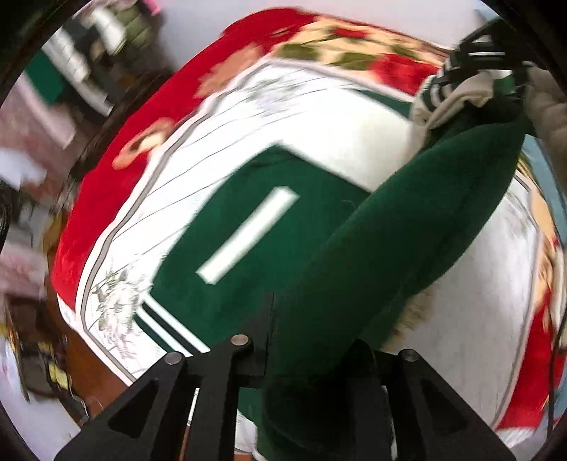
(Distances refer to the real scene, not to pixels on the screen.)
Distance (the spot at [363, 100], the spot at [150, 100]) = 53.4 cm
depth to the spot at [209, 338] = 24.9 cm
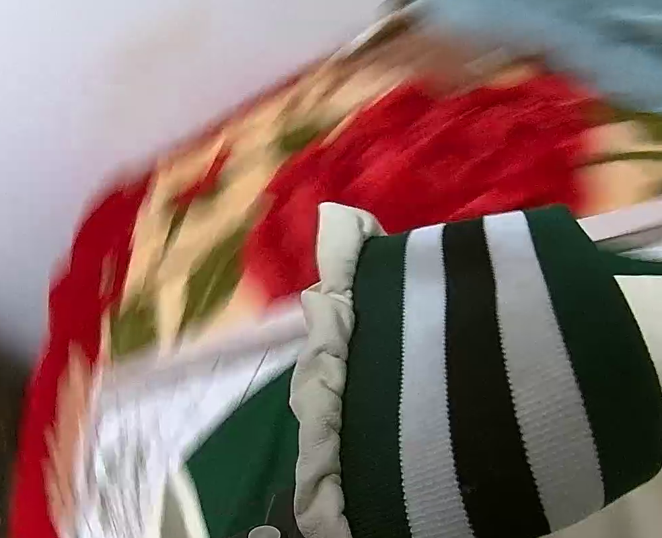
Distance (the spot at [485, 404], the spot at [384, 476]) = 2.0 cm
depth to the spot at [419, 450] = 6.0 cm
